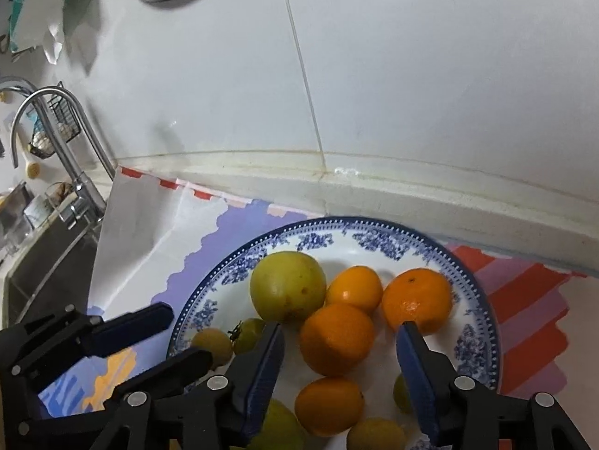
Prompt: Let's figure out how wide the yellow-green fruit at (288, 282) is. Reply in plain English.
Response: The yellow-green fruit at (288, 282): about 4.7 centimetres.

Prompt: Give the depth of the large orange at (419, 295) relative to the camera. Reply in plain English.
Response: It's about 15.0 centimetres away.

Prompt: The yellow-green fruit at (288, 282) is how far from the camera? Reply in plain English.
Response: Around 16.0 centimetres.

